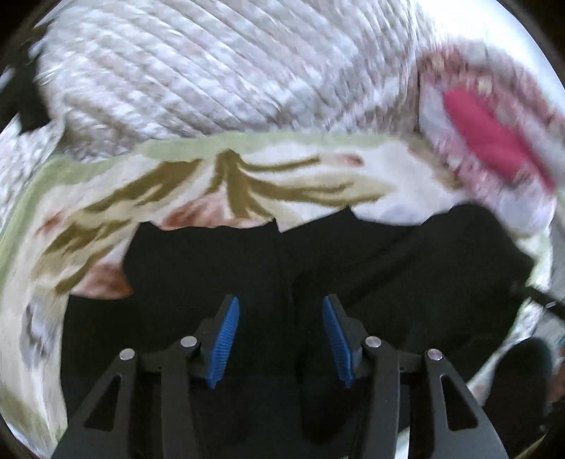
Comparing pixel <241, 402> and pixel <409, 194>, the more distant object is pixel <409, 194>.
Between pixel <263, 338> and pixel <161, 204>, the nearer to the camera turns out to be pixel <263, 338>.
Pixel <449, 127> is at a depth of thirty-six centimetres.
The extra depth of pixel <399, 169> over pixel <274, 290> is fifteen centimetres.
